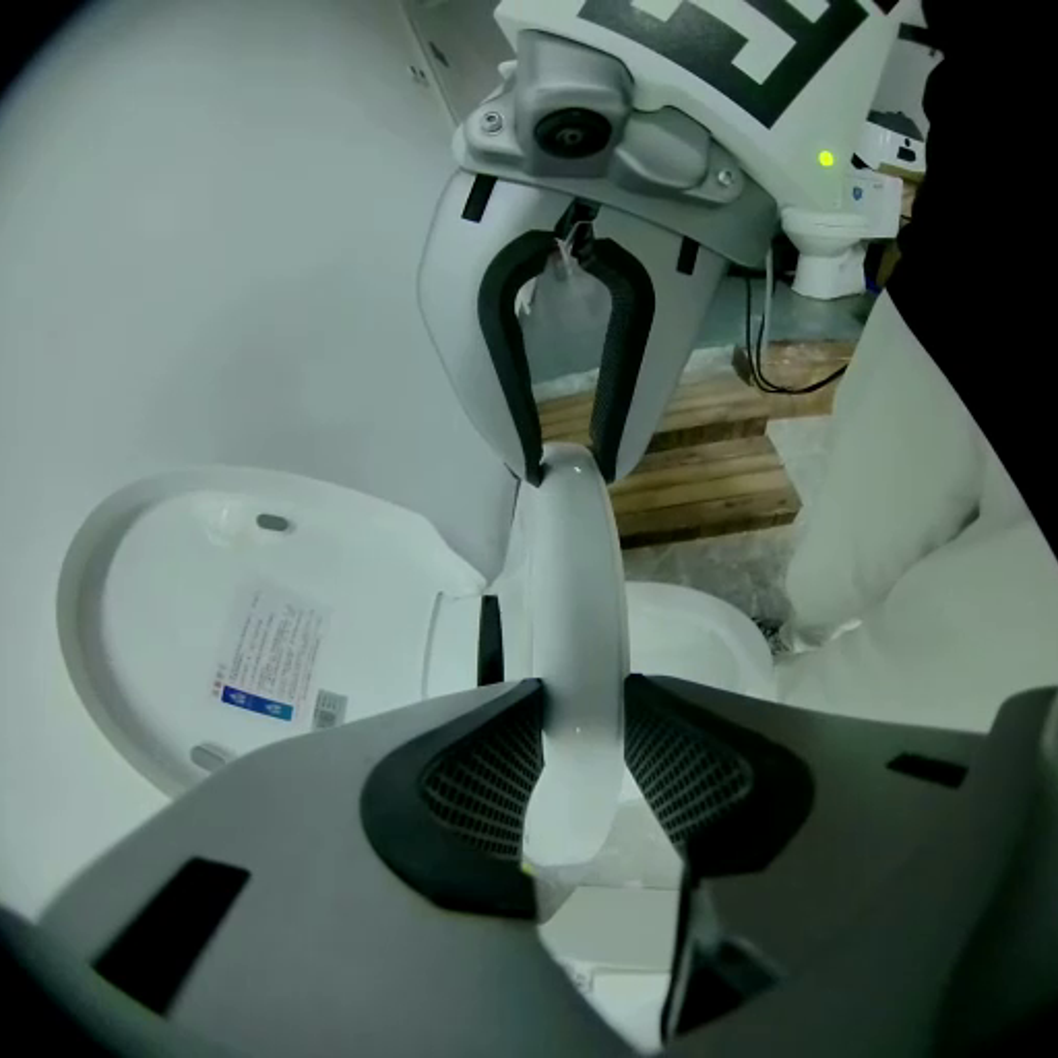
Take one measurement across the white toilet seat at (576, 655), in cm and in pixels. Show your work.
Physical span ≈ 3.2 cm
Endpoints: (532, 655), (627, 655)
Apparent span = 627 - 532 = 95 px
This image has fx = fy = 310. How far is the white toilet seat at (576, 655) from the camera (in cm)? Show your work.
Depth = focal length * physical span / apparent span = 310 * 3.2 / 95 = 10.4 cm
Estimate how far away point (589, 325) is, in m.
1.516
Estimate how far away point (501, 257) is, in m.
0.076
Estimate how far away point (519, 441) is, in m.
0.116
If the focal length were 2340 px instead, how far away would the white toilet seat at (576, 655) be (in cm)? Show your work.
Depth = focal length * physical span / apparent span = 2340 * 3.2 / 95 = 78.8 cm
